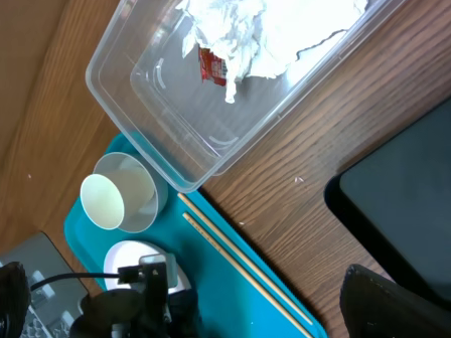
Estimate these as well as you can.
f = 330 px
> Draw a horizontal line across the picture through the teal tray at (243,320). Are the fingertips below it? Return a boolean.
False
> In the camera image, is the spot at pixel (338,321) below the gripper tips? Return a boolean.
True
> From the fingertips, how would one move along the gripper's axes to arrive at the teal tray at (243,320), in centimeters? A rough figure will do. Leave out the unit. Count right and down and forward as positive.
(+8, +33, +26)
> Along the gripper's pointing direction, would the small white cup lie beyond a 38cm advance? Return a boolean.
False
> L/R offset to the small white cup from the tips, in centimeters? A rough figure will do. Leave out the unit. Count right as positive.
-8
